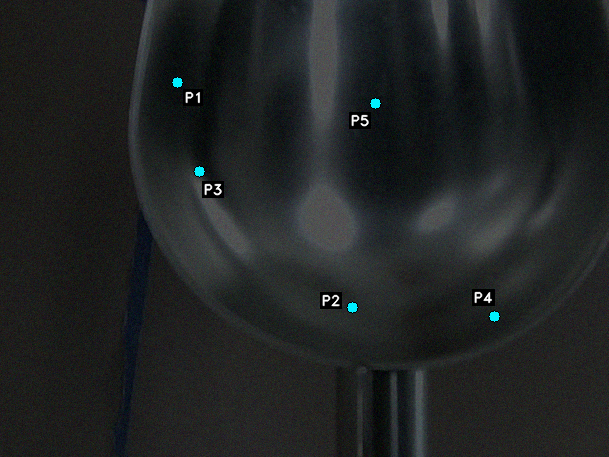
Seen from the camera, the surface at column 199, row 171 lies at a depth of 129 mm.
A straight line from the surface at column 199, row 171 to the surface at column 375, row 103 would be 41 mm long.
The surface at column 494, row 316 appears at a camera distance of 123 mm.
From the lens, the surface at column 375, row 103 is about 139 mm away.
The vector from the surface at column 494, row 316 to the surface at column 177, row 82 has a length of 80 mm.
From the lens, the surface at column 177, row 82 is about 136 mm away.
